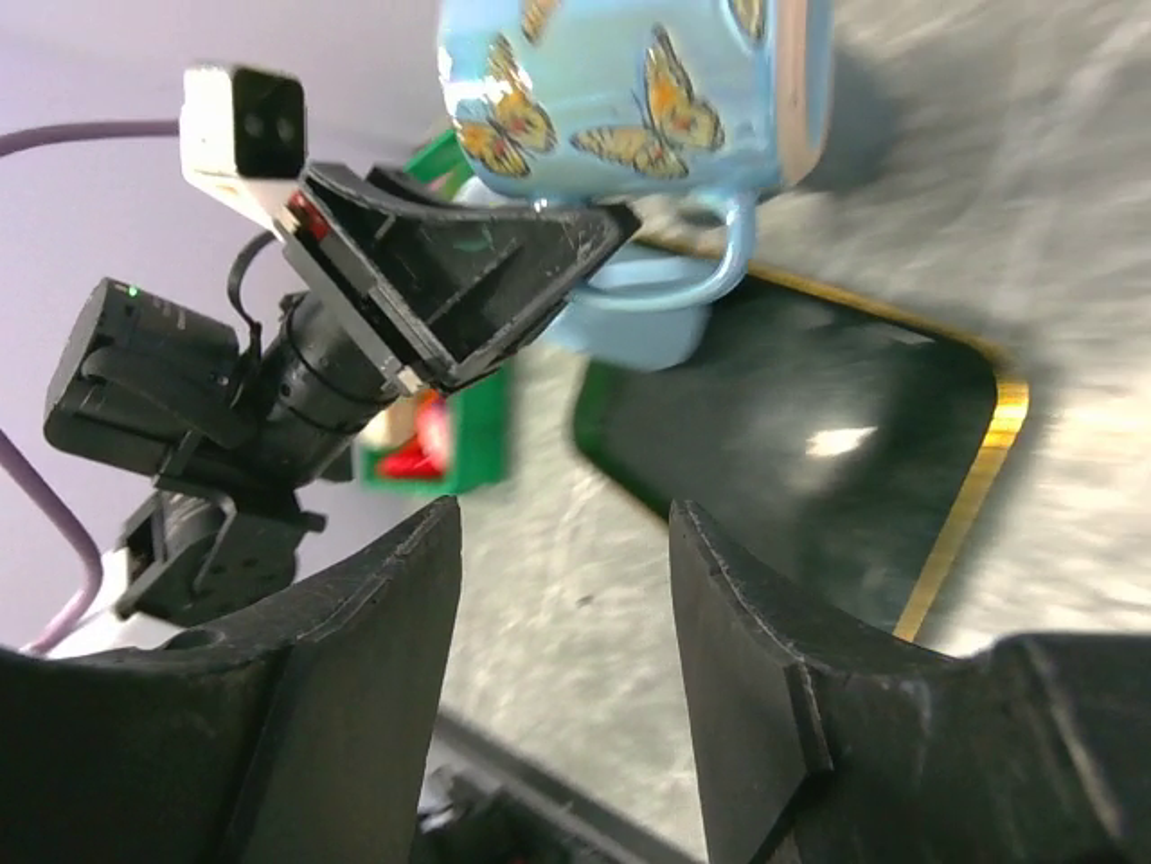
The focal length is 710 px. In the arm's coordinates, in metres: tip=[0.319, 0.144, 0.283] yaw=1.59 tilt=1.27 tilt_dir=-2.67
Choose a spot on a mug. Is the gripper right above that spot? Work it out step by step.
Mug: at (581, 99)
Spot straight below the gripper: (1089, 528)
Error right in the image ≈ -0.033 m
Error up in the image ≈ 0.124 m
Image right, in the arm's axes = (cos(yaw), sin(yaw)) = (cos(1.59), sin(1.59)) = (-0.019, 1.000)
Image up, in the arm's axes = (-sin(yaw), cos(yaw)) = (-1.000, -0.019)
Move = error right × image right + error up × image up = -0.033 × (-0.019, 1.000) + 0.124 × (-1.000, -0.019) = (-0.123, -0.035) m
Target = tip + move = (0.319, 0.144) + (-0.123, -0.035) = (0.196, 0.109) m
Distance to move = √((-0.123)² + (-0.035)²) = 0.128 m
Lined up (within 0.02 m)? 0.128 ≥ 0.02, so no
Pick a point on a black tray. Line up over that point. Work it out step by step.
Black tray: at (840, 427)
Spot straight below the gripper: (1089, 528)
Error right in the image ≈ -0.116 m
Error up in the image ≈ 0.058 m
Image right, in the arm's axes = (cos(yaw), sin(yaw)) = (cos(1.59), sin(1.59)) = (-0.019, 1.000)
Image up, in the arm's axes = (-sin(yaw), cos(yaw)) = (-1.000, -0.019)
Move = error right × image right + error up × image up = -0.116 × (-0.019, 1.000) + 0.058 × (-1.000, -0.019) = (-0.056, -0.117) m
Target = tip + move = (0.319, 0.144) + (-0.056, -0.117) = (0.263, 0.027) m
Distance to move = √((-0.056)² + (-0.117)²) = 0.130 m
Lined up already (within 0.02 m)? 0.130 ≥ 0.02, so no
